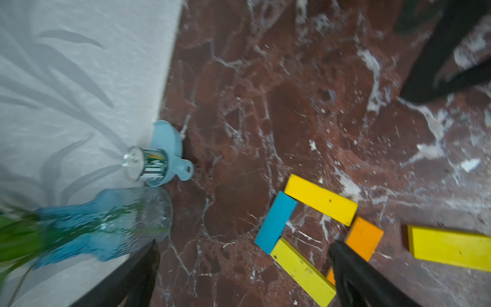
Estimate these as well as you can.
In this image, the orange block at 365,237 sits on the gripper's right.
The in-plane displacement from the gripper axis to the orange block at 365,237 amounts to 14.9 centimeters right and 9.4 centimeters down.
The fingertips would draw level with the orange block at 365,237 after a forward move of 8.2 centimeters.
